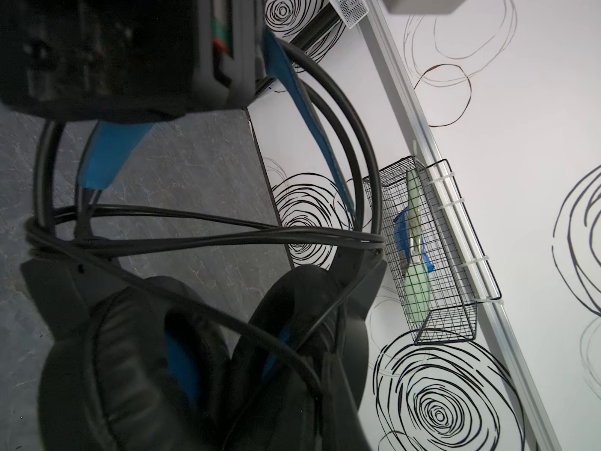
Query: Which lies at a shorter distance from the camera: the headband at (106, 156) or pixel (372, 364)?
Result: headband at (106, 156)
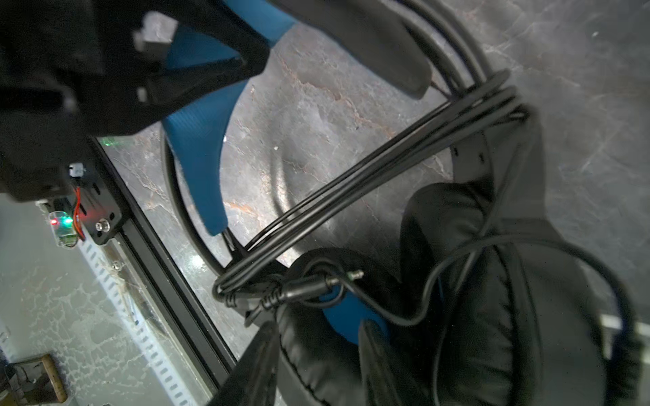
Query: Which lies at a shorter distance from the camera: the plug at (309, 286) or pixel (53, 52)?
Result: pixel (53, 52)
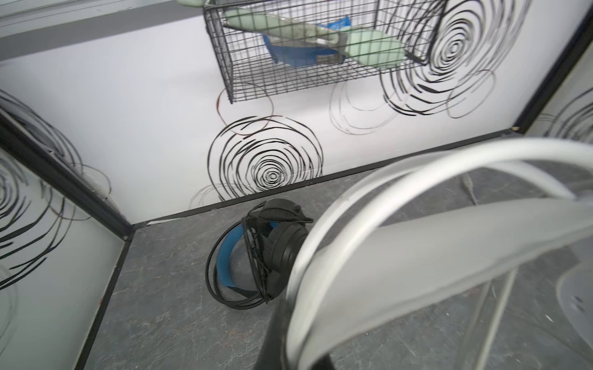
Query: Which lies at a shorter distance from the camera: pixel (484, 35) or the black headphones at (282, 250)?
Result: black headphones at (282, 250)
